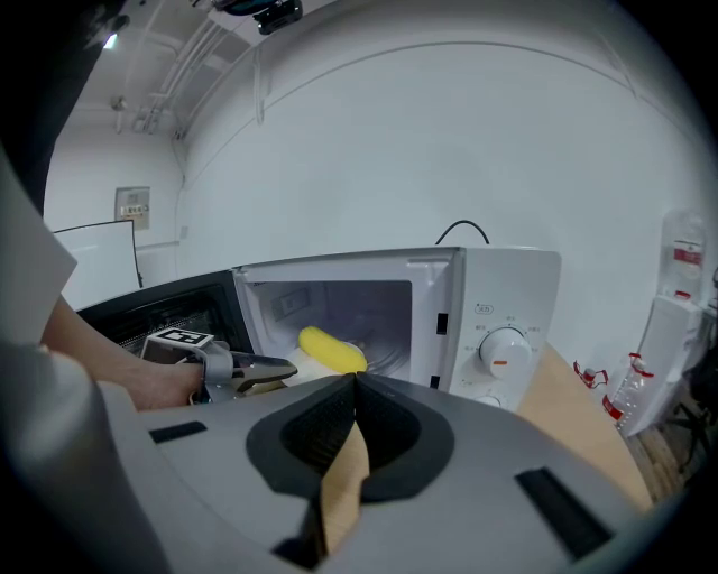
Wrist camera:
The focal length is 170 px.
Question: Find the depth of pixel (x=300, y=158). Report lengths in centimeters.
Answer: 52.2 cm.

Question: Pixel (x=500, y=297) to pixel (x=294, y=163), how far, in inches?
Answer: 28.6 in.

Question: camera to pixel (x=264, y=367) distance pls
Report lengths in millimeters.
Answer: 178 mm.

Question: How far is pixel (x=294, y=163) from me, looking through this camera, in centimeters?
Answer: 53.0 cm.

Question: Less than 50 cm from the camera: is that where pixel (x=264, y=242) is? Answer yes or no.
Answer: No.

